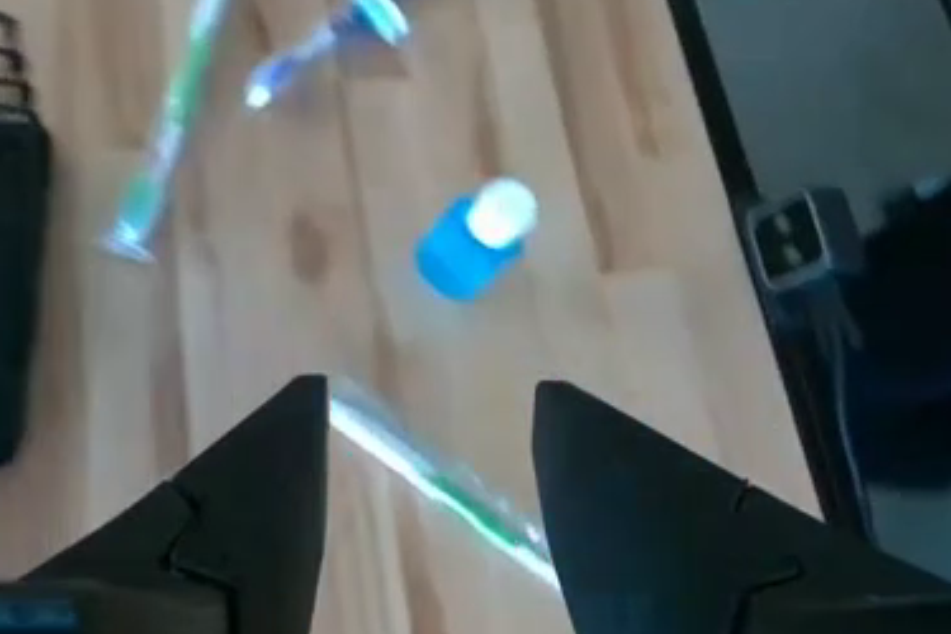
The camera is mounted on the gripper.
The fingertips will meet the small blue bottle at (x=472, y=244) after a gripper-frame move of 1.5 inches right, 2.0 inches down and 9.7 inches forward.
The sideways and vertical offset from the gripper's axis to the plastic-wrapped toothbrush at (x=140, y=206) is 4.4 inches left and 1.6 inches down.
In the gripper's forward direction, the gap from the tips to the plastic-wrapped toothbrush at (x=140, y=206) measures 10.9 inches.
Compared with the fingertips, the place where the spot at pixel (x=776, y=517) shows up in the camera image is lower.
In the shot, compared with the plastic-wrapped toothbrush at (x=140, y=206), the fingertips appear lower.
